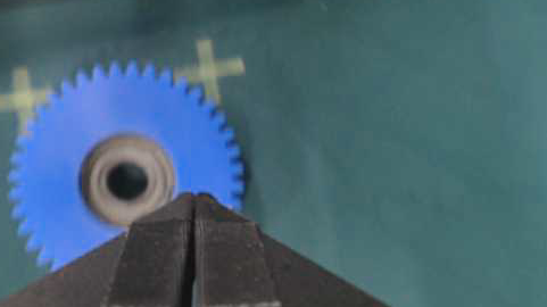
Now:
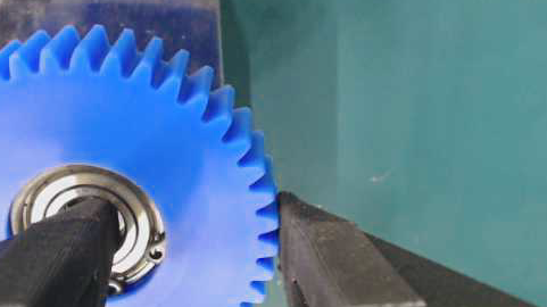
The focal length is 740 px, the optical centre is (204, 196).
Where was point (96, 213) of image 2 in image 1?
moved
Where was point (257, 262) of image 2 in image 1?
moved
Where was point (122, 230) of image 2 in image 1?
moved
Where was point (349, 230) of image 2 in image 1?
on the gripper
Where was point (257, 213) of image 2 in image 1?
moved
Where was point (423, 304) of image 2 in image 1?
on the gripper
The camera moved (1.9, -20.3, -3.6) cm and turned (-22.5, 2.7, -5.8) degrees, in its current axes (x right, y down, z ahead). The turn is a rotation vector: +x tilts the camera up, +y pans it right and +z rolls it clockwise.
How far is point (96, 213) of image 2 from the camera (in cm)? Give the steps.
In image 1: it moved, so can't triangulate
Estimated depth ≈ 13.7 cm
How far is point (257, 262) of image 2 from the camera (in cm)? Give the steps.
In image 1: it moved, so can't triangulate
Estimated depth ≈ 15.6 cm
